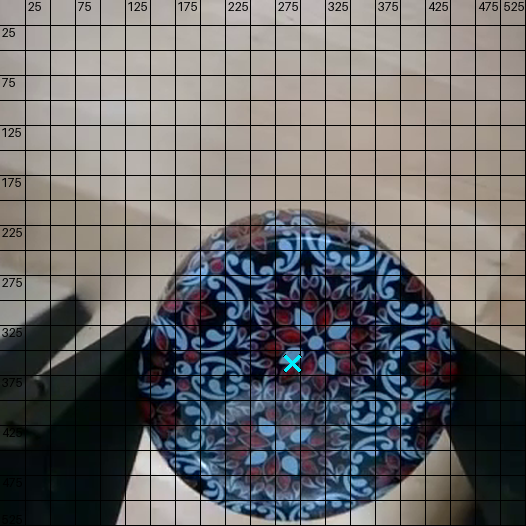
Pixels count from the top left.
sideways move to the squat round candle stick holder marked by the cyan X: 0.1 inches to the left
